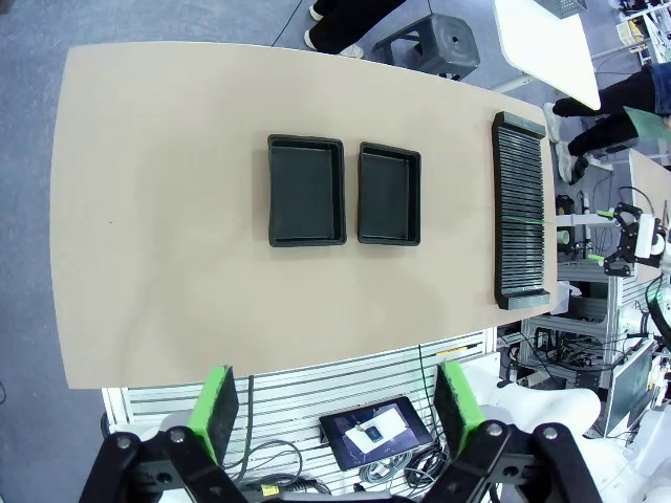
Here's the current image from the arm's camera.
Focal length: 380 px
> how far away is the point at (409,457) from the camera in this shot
Around 0.936 m.
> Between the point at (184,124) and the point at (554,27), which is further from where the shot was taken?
I think the point at (554,27).
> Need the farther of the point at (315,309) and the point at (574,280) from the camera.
It would be the point at (574,280).
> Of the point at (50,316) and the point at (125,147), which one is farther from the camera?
The point at (50,316), I'd say.
